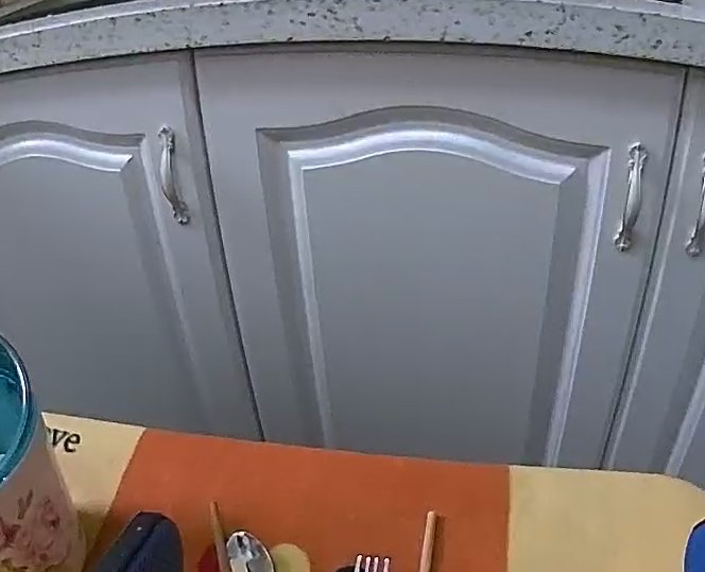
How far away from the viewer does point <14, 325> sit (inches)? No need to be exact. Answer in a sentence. Point <14, 325> appears at a camera distance of 34 inches.
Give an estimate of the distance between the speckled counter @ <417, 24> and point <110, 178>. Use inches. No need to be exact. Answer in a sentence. The distance separating the speckled counter @ <417, 24> and point <110, 178> is roughly 15 inches.
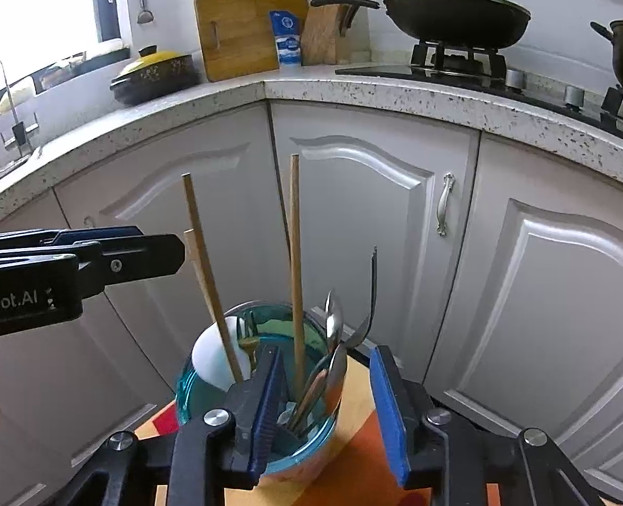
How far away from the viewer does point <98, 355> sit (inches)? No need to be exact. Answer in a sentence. Point <98, 355> appears at a camera distance of 22 inches.
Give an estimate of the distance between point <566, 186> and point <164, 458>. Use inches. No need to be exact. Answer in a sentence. The distance separating point <566, 186> and point <164, 458> is roughly 18 inches.
